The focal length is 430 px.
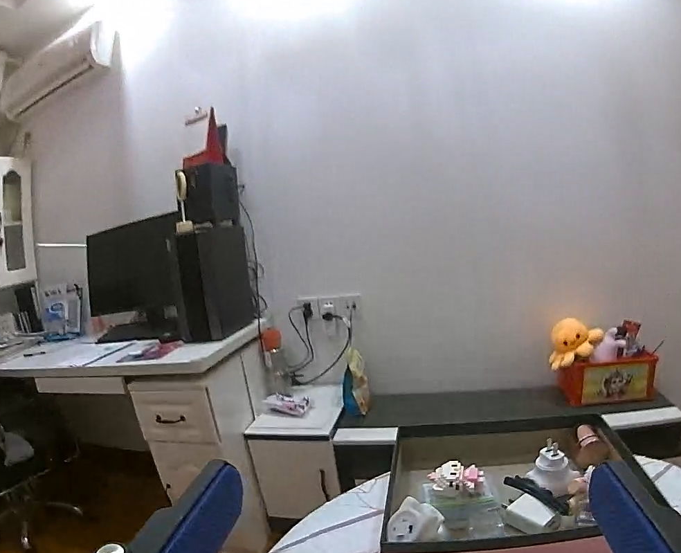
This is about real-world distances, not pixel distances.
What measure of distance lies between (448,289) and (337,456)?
2.206ft

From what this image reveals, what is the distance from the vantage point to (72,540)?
1.236 metres

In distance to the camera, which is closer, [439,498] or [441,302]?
[439,498]

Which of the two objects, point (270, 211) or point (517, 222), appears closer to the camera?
point (517, 222)

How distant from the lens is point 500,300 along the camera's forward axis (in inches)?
55.17

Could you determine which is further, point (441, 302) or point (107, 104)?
point (107, 104)

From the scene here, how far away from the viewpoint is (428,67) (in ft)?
4.533

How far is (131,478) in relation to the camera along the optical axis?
1.746m

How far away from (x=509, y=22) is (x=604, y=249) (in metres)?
0.919

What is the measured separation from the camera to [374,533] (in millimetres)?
380

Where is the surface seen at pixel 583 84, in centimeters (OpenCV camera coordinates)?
(83.3, -74.1, 125.7)

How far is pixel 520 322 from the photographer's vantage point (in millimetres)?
1392

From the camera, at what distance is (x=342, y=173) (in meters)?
1.483

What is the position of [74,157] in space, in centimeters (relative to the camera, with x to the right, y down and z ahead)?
(-135.2, -63.9, 178.8)

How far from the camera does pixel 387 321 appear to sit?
1499mm

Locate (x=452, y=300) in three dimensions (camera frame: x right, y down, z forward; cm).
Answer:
(38.5, 7.8, 143.9)

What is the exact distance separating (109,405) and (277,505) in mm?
1190

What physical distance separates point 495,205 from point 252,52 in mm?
1114

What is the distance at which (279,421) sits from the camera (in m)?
1.321

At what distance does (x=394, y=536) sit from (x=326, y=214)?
4.196 feet

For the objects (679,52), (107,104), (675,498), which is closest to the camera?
(675,498)

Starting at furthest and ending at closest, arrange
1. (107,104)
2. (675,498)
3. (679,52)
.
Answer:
(107,104) → (679,52) → (675,498)

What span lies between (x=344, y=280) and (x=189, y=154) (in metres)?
0.709
